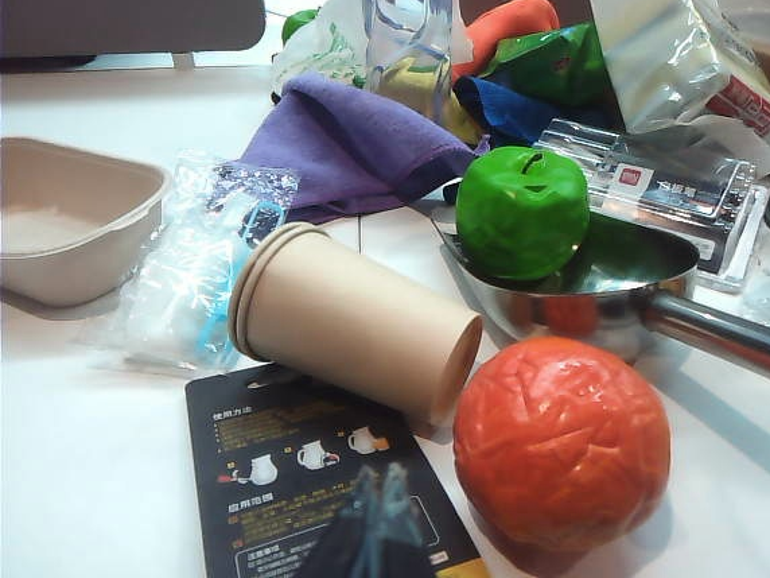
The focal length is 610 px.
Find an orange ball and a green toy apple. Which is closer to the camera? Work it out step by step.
Orange ball: at (562, 443), depth: about 19.5 cm
Green toy apple: at (524, 213), depth: about 33.3 cm
Depths: 19.5 < 33.3
Closer: orange ball
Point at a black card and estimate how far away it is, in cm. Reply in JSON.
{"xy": [311, 472], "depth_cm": 25.4}
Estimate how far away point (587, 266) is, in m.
0.362
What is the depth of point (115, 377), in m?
0.310
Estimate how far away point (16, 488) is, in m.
0.256
